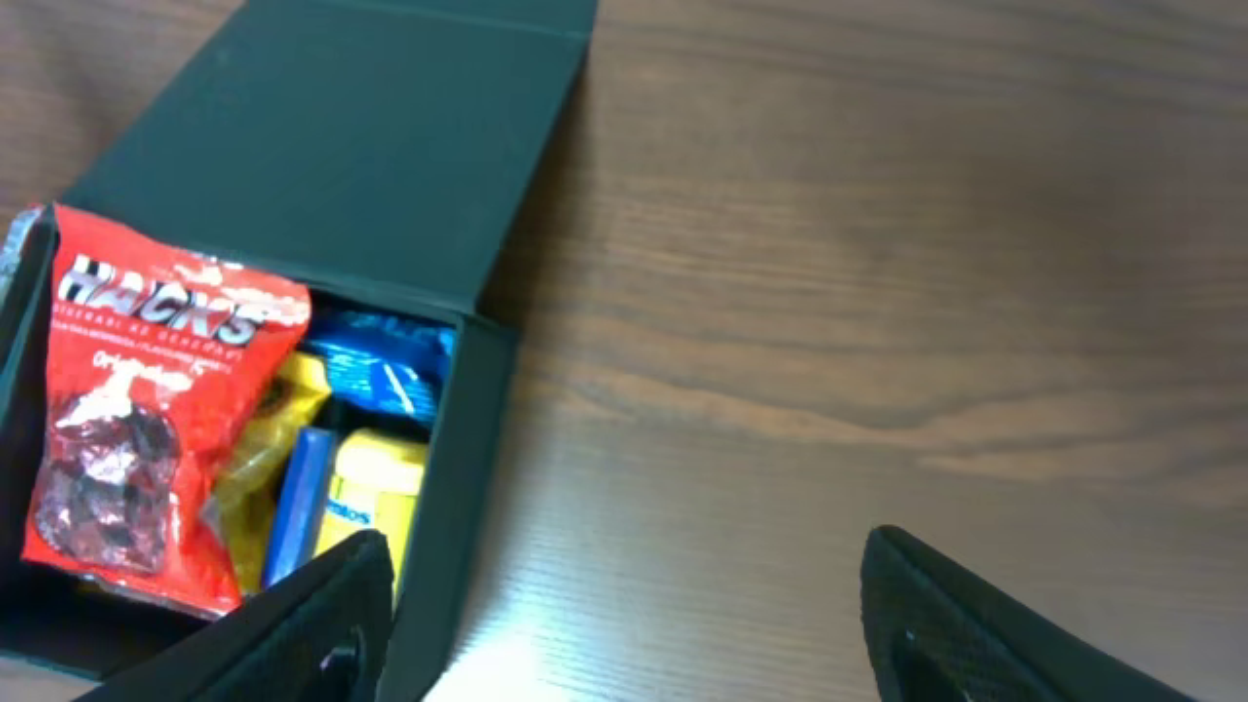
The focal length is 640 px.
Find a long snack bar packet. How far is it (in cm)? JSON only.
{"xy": [180, 324], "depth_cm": 26.8}
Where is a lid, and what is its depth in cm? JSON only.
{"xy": [326, 156], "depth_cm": 29.4}
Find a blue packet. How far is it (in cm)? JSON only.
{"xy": [387, 351], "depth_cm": 29.6}
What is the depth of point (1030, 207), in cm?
31.2
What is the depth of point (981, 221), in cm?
31.4
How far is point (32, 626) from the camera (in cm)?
28.1
